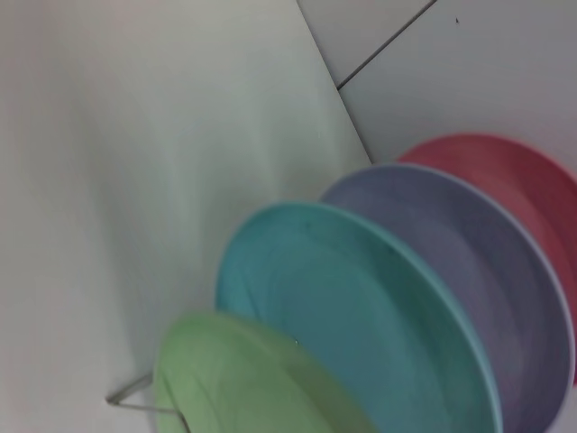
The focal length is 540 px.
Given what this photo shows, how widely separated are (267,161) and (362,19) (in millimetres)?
155

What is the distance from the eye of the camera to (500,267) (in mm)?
314

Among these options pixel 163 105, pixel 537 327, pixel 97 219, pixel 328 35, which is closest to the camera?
pixel 537 327

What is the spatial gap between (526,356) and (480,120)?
19.1 cm

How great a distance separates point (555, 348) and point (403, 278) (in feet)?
0.314

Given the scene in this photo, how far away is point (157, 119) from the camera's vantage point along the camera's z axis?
41.5cm

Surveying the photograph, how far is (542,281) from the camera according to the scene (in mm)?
289

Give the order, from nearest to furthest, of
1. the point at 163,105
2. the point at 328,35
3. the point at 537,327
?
the point at 537,327 < the point at 163,105 < the point at 328,35

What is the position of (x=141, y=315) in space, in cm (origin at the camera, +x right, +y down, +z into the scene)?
(-10.1, 6.4, 36.1)

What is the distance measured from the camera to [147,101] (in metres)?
0.416

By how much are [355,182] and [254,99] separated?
0.500 ft

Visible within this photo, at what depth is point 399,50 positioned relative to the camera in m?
0.464

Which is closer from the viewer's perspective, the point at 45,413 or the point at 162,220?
the point at 45,413

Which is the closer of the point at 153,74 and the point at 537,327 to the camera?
the point at 537,327

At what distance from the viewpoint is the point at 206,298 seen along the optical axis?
38.9 cm

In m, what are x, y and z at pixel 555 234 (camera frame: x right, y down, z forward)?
(0.175, 0.011, 0.368)

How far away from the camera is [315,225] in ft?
1.005

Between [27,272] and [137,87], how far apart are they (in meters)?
0.161

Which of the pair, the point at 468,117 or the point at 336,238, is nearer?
the point at 336,238

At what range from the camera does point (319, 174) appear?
48.5cm

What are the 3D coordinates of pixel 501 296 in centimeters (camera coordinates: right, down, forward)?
(11.9, 4.5, 31.8)

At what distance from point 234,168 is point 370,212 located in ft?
0.413

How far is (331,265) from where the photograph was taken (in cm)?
31.7
